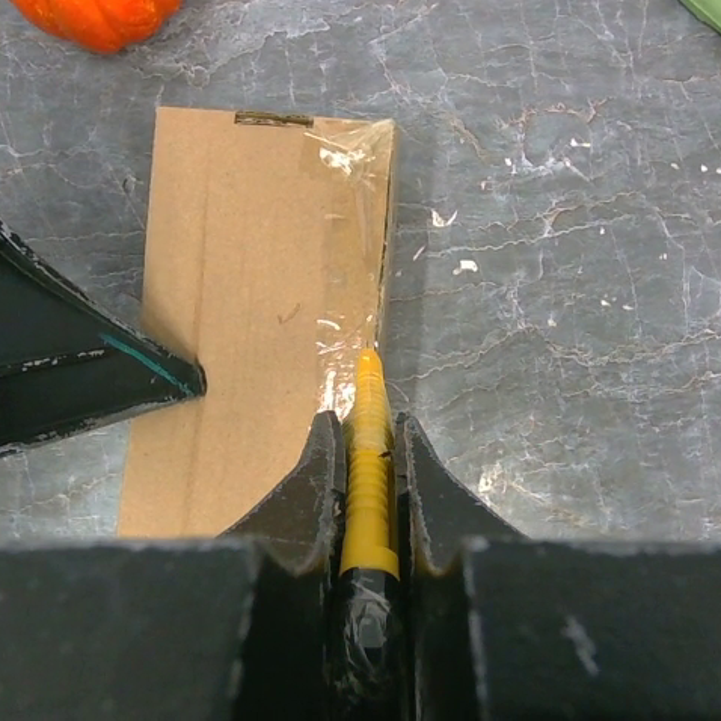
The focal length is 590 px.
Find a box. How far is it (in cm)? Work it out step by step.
Position in the image: (269, 223)
Opposite edges: (144, 318), (375, 340)
Apparent size = sqrt((375 - 144)^2 + (340 - 318)^2) = 232 px
True size ≈ 8.8 cm
Distance = focal length * true size / apparent size = 590 * 8.8 / 232 = 22.4 cm
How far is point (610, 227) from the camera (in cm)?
26.8
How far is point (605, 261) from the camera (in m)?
0.268
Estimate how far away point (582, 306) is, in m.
0.267
